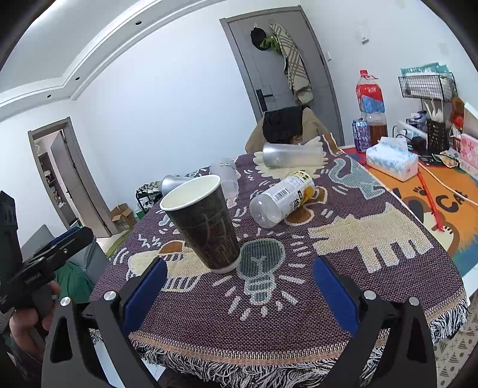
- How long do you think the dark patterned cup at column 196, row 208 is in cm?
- 14.2 cm.
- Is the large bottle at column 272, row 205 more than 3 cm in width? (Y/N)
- Y
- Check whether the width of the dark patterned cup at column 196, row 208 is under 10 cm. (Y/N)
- Y
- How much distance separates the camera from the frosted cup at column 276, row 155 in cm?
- About 56.0 cm.
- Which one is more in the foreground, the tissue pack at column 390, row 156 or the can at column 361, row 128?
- the tissue pack
